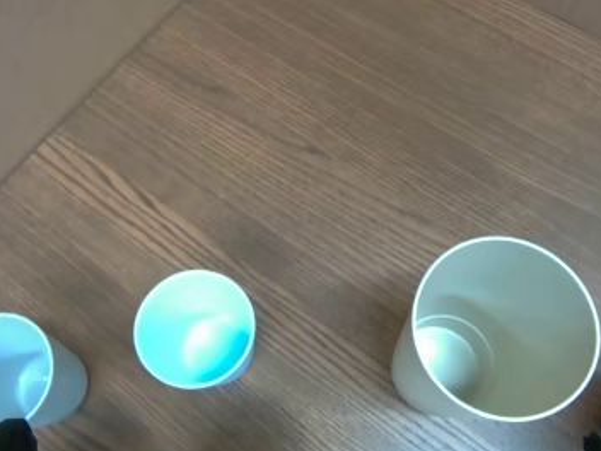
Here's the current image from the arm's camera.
[request] Need the farther of the spot at pixel (589, 281) and the spot at pixel (589, 81) from the camera.
A) the spot at pixel (589, 81) B) the spot at pixel (589, 281)
[reply] A)
[request] Measure the straight-line distance from the spot at pixel (166, 166) to the spot at pixel (238, 310).
A) 27.2 cm B) 15.7 cm
[reply] B)
[request] Please determine how far apart the spot at pixel (589, 281) and the spot at pixel (60, 128) are.
A) 47.6 cm B) 29.8 cm
[reply] A)
[request] Please tell me the depth of the spot at pixel (533, 289) as seen from the camera.
A) 30.7 cm B) 45.4 cm C) 66.9 cm D) 98.8 cm
[reply] A)
[request] depth from camera for the spot at pixel (166, 166)
A) 25.5 cm B) 49.4 cm C) 95.7 cm D) 13.1 cm
[reply] B)
